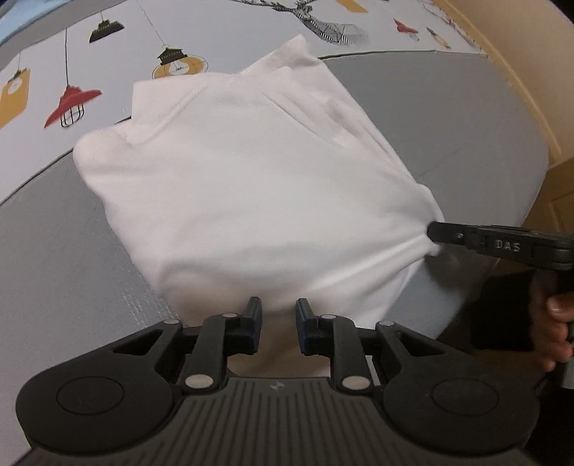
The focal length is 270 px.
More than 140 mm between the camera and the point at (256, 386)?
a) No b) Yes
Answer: a
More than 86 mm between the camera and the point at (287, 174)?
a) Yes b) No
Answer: a
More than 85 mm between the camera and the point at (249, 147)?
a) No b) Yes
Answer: b
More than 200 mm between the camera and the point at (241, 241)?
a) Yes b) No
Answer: b
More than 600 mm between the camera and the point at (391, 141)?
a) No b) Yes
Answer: a
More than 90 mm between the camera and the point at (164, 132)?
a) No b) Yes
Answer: b
